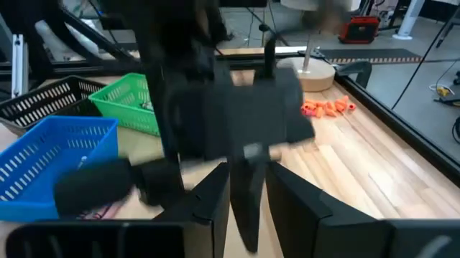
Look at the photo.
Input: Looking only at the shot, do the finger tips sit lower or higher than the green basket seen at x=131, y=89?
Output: The finger tips are lower in the shot.
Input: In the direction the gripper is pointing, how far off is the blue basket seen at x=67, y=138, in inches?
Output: Estimated 9.3 inches.
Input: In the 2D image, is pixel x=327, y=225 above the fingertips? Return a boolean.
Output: False.
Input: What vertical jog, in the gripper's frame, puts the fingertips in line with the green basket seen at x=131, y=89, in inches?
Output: The up/down offset of the green basket seen at x=131, y=89 from the tool axis, in gripper coordinates, is 1.3 inches down.
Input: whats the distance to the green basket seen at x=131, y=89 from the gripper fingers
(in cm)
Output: About 42.8 centimeters from the green basket seen at x=131, y=89.
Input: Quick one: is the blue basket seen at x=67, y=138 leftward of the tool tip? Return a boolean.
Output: true
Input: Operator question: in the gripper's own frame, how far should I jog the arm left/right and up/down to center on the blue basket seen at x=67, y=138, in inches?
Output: The sideways and vertical offset from the gripper's axis to the blue basket seen at x=67, y=138 is 10.3 inches left and 3.3 inches down.
